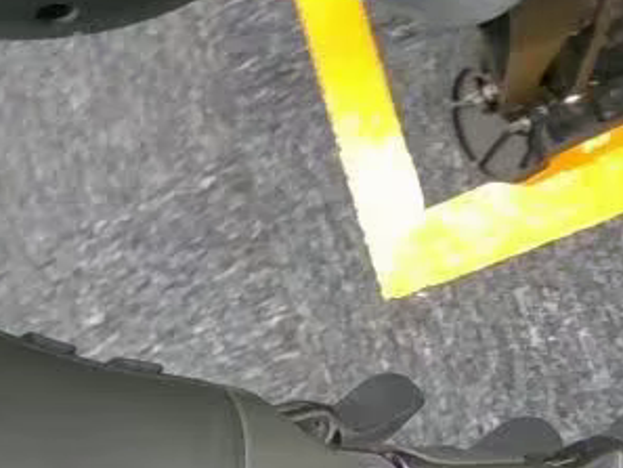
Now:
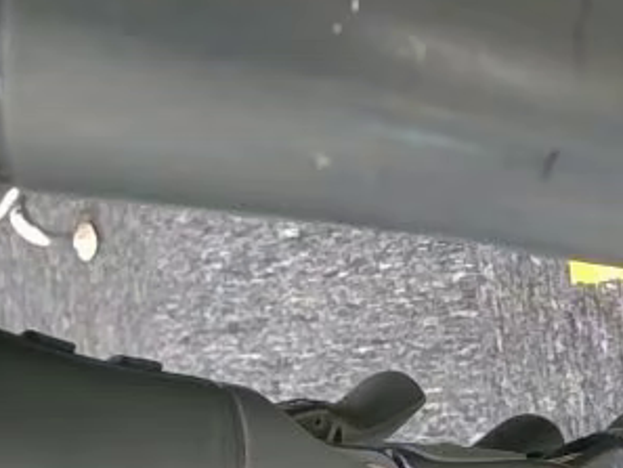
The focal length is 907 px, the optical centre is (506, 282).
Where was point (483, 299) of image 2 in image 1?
[303, 336]
